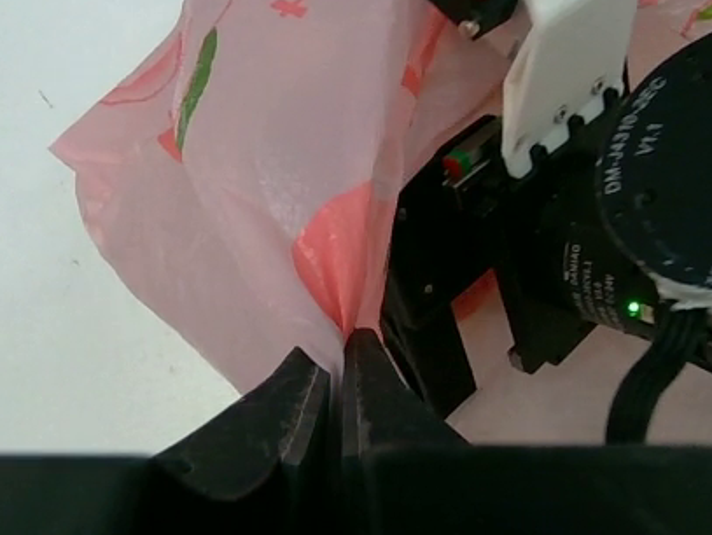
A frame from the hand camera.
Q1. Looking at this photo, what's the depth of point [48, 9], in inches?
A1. Around 18.0 inches.

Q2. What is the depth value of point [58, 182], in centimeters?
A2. Around 42.6 centimeters.

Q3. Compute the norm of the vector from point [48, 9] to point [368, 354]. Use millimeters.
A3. Around 436 millimeters.

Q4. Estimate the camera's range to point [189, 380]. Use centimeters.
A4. Around 38.5 centimeters.

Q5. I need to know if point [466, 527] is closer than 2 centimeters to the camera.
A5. No.

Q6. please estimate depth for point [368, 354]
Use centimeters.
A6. Around 12.1 centimeters.

